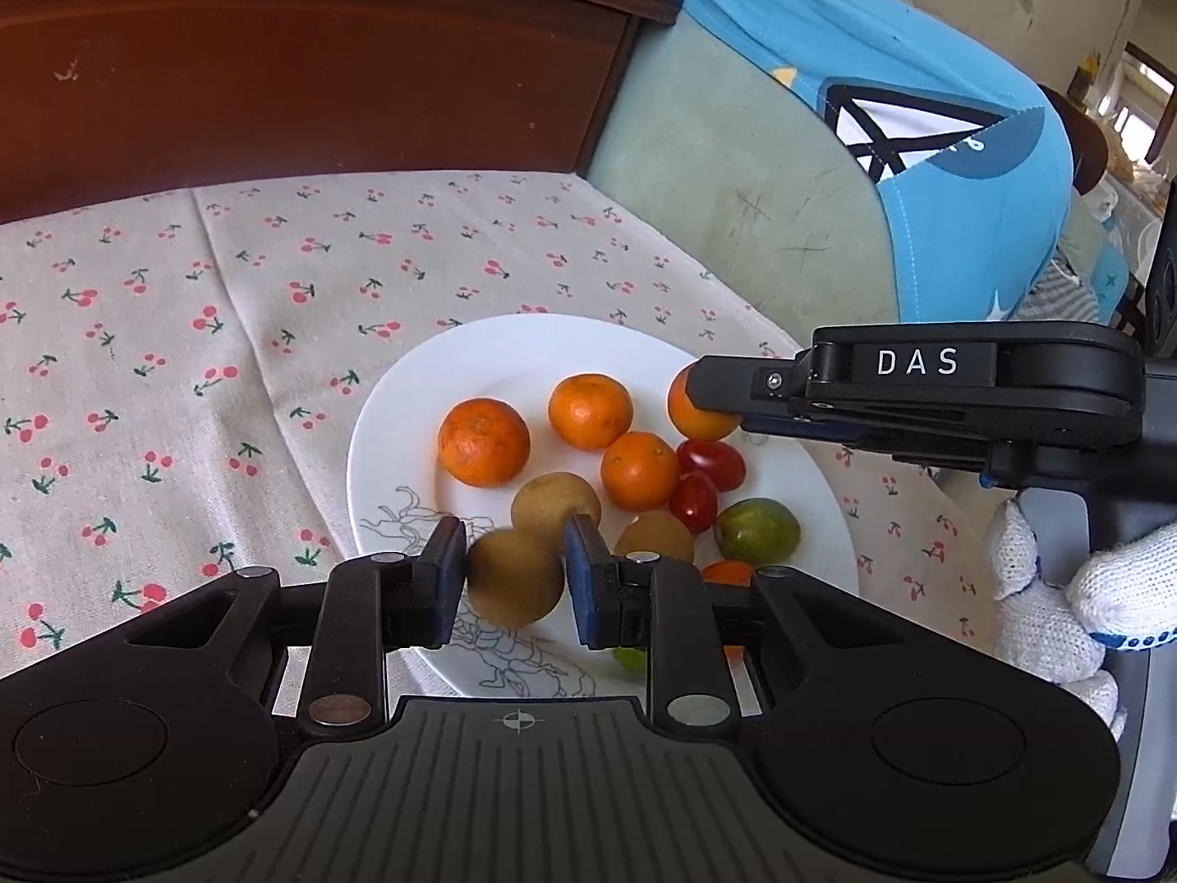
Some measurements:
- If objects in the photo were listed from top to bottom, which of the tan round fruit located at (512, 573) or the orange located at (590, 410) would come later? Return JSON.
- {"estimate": "the tan round fruit"}
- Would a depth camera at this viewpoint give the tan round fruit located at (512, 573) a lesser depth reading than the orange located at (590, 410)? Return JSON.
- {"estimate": "yes"}
